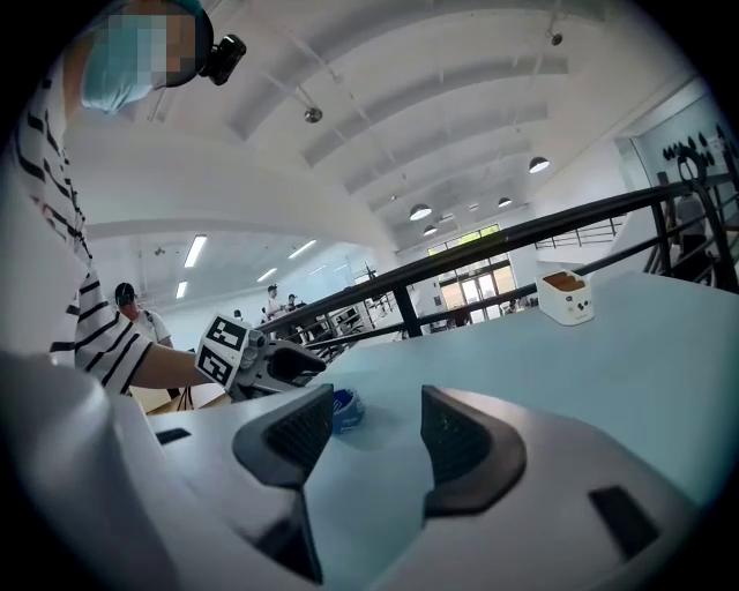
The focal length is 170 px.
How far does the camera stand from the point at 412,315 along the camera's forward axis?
671mm

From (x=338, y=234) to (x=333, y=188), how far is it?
1115 millimetres

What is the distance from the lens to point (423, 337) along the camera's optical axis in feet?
1.893

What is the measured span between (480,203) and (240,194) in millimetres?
5962

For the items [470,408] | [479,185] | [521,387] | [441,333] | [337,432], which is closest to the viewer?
[470,408]

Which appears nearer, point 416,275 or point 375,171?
point 416,275

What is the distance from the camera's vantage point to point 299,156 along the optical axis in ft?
7.847

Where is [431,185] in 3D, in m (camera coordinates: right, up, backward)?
(1.607, 3.011, -4.091)

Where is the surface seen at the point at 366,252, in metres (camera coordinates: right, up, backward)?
(-0.128, 1.157, -4.420)

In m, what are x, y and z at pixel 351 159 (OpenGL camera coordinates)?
(-0.394, 2.710, -2.910)

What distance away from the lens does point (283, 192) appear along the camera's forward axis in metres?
2.086

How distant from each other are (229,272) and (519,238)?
18.452 ft

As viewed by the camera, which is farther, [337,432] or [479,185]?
[479,185]

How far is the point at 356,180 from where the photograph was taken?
141.61 inches

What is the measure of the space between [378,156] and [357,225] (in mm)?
1570

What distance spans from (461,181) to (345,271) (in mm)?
4219

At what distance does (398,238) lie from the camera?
18.482 feet

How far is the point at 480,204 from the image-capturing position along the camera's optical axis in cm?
452.9

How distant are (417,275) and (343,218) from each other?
322.8cm

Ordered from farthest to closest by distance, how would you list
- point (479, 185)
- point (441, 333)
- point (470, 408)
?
1. point (479, 185)
2. point (441, 333)
3. point (470, 408)

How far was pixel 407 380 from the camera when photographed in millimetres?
369

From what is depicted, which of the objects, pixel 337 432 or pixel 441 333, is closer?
pixel 337 432

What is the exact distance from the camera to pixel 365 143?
101.80 inches
